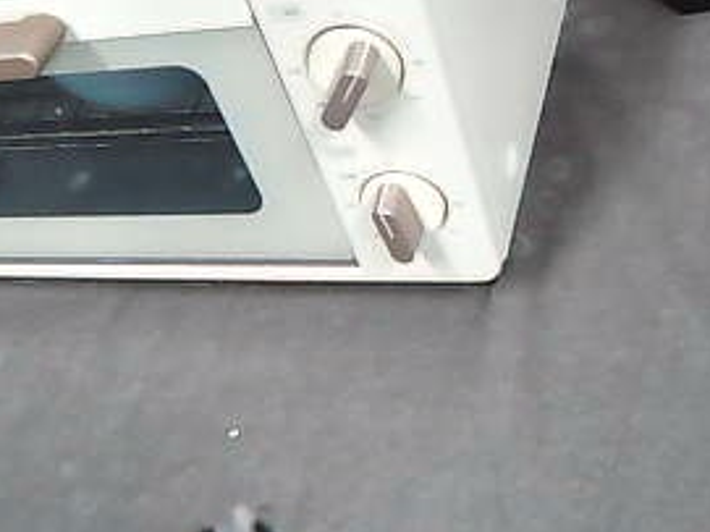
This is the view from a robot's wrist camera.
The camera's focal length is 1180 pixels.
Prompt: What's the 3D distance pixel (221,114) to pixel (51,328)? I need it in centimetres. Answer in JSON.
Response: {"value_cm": 19.7}

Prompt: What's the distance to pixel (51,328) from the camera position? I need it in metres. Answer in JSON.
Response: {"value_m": 0.613}

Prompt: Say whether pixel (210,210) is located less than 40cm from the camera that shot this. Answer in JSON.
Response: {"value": false}

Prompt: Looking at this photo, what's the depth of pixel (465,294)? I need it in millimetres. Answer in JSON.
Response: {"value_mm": 552}

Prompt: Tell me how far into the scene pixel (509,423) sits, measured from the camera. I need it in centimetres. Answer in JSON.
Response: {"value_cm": 50.0}

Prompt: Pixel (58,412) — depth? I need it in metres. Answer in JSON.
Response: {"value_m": 0.571}

